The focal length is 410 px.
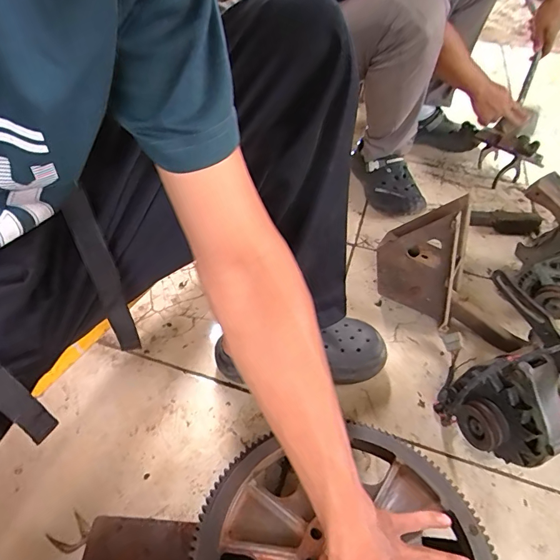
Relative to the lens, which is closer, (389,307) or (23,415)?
(23,415)

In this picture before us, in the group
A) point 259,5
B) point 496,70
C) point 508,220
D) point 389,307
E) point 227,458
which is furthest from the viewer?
point 496,70

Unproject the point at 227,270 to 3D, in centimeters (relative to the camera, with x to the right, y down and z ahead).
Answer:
(-3.8, -0.7, 29.5)

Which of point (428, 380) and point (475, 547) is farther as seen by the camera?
point (428, 380)

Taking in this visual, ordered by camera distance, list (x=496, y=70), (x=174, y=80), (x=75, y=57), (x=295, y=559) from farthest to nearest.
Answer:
(x=496, y=70)
(x=295, y=559)
(x=174, y=80)
(x=75, y=57)

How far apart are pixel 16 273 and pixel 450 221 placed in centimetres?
55.8

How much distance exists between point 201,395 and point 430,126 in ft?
3.307

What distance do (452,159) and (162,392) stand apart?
102.4cm

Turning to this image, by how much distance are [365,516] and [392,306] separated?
0.490 m

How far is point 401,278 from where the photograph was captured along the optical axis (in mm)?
745

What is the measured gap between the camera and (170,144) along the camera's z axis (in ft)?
0.819

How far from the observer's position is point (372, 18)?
70.2 centimetres

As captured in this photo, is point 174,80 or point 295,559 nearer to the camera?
point 174,80

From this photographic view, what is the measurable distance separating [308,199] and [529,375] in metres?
0.365

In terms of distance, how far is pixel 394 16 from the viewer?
668 mm

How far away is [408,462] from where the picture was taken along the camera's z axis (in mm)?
516

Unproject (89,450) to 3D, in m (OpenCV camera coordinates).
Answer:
(-0.270, 0.242, 0.583)

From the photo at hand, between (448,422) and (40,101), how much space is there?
2.047 ft

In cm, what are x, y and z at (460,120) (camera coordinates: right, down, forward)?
(48.1, -42.6, 109.5)

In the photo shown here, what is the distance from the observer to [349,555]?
323mm

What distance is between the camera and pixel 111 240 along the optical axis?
382 mm

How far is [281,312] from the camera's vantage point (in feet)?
0.996

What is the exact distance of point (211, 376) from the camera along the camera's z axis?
0.679 meters
